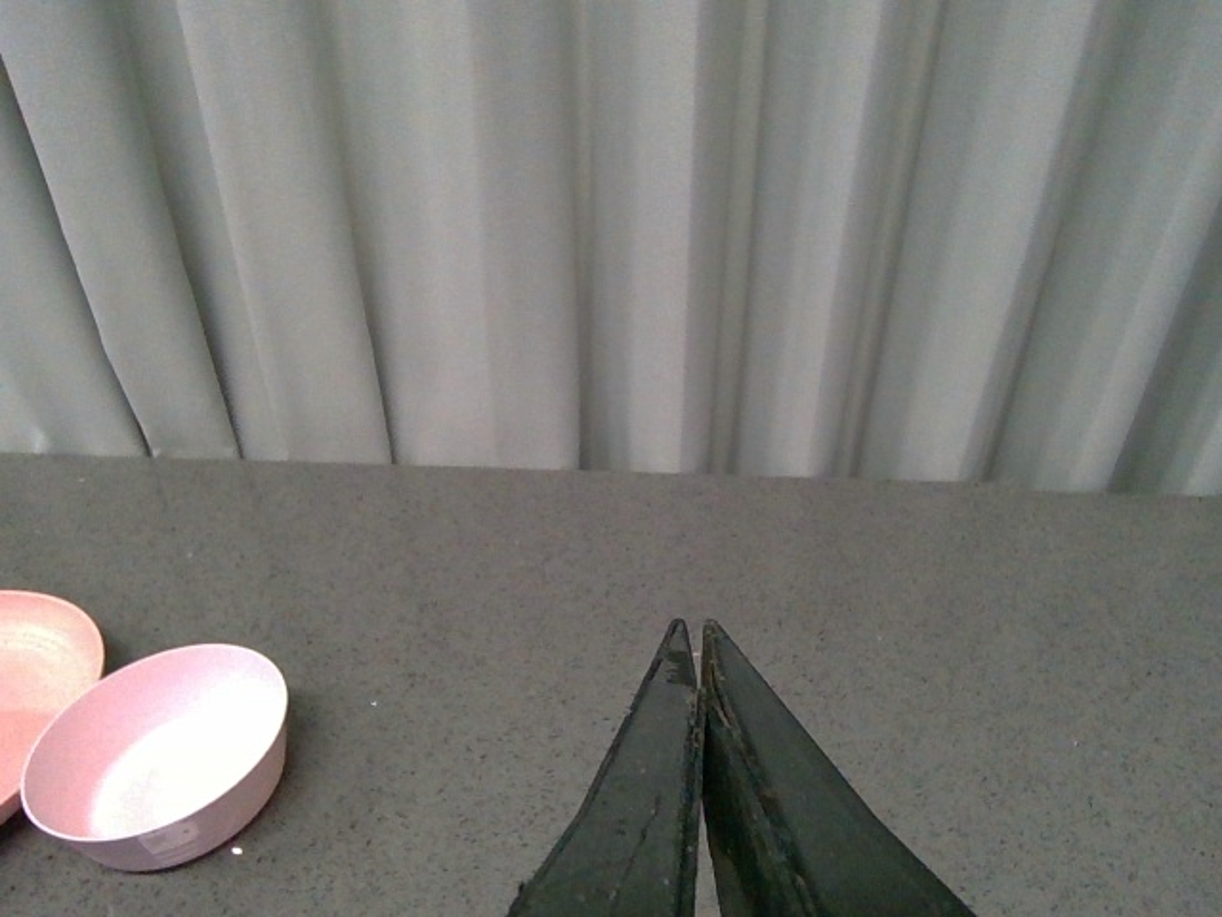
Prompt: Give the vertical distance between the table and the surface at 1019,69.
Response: approximately 13.3 inches

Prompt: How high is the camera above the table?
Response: approximately 14.2 inches

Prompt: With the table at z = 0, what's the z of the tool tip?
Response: approximately 11.4 inches

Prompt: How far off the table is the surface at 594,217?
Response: approximately 8.8 inches

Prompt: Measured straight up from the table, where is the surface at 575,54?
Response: approximately 13.5 inches

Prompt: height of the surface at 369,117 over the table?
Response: approximately 11.9 inches

